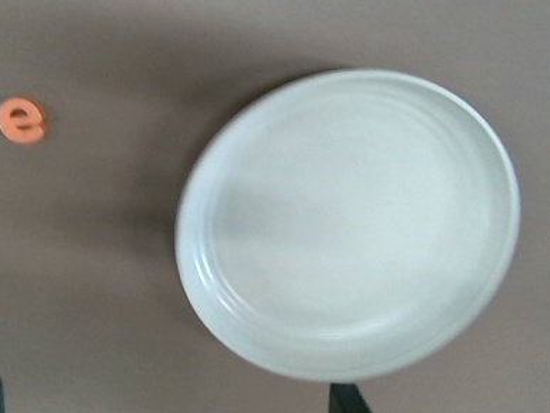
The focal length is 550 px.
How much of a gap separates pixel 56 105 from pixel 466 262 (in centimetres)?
26.6

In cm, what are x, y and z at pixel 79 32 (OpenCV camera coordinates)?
(-10.6, -9.4, 28.6)

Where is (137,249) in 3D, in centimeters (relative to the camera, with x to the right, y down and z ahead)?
(-8.6, 2.7, 34.0)

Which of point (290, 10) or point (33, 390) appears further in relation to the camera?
point (33, 390)

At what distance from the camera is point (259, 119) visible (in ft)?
0.994

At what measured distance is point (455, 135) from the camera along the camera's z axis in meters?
0.330

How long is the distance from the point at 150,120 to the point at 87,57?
1.92 inches

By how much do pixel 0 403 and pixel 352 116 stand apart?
0.238 m

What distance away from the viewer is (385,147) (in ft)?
1.091

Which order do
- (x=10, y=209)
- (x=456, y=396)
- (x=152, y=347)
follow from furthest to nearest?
(x=456, y=396) > (x=152, y=347) > (x=10, y=209)

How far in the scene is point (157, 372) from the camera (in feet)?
1.244

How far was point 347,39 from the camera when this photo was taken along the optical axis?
0.308 m

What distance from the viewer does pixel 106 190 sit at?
0.323 m

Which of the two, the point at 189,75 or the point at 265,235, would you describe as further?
the point at 265,235

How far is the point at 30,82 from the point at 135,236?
11.0 cm

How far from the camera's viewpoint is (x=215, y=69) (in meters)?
0.304

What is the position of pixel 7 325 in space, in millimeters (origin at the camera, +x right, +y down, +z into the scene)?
(-177, 79, 350)

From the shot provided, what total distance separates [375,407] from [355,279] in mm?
113

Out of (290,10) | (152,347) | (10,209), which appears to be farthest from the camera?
(152,347)

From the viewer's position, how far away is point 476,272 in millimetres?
359

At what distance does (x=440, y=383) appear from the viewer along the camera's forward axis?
1.356 feet

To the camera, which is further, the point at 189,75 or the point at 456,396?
the point at 456,396

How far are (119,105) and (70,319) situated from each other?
0.489 ft
